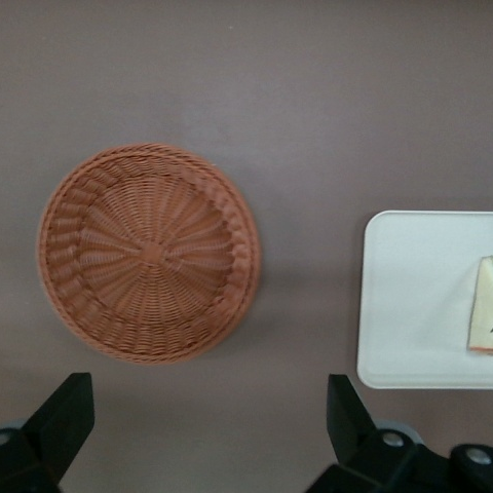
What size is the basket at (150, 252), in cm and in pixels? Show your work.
Physical span: about 28.9 cm
Opposite edges: (38, 254), (259, 254)
Span in the image = 259 - 38 = 221 px
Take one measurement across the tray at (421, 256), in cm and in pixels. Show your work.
Physical span: about 26.5 cm
Opposite edges: (463, 387), (464, 211)
Span in the image = sqrt((464 - 463)^2 + (387 - 211)^2) = 176 px
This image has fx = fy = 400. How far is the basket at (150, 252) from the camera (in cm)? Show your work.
Depth = focal length * physical span / span in the image = 400 * 28.9 / 221 = 52.3 cm
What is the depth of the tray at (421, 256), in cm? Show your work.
Depth = focal length * physical span / span in the image = 400 * 26.5 / 176 = 60.2 cm
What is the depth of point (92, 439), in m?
0.618
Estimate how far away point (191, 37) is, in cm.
53.2
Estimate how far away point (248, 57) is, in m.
0.535
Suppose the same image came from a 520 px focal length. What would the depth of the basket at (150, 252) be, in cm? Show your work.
Depth = focal length * physical span / span in the image = 520 * 28.9 / 221 = 68.0 cm
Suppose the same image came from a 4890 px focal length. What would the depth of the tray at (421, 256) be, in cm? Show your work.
Depth = focal length * physical span / span in the image = 4890 * 26.5 / 176 = 736.3 cm
